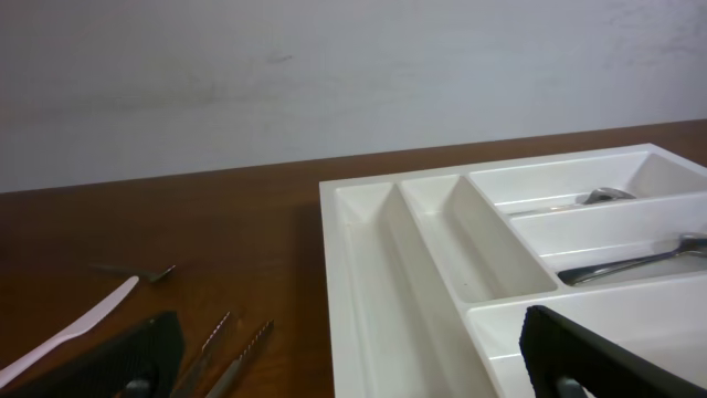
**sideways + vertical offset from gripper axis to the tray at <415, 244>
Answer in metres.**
Right by 0.059 m, down by 0.120 m.

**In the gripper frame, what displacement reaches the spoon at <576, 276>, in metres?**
Right by 0.209 m, down by 0.141 m, forward by 0.200 m.

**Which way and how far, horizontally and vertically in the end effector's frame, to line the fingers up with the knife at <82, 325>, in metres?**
Left by 0.251 m, down by 0.176 m.

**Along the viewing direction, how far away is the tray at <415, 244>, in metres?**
0.348 m.

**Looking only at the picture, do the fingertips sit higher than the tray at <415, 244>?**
No.

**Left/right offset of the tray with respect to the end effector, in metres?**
Right by 0.059 m.

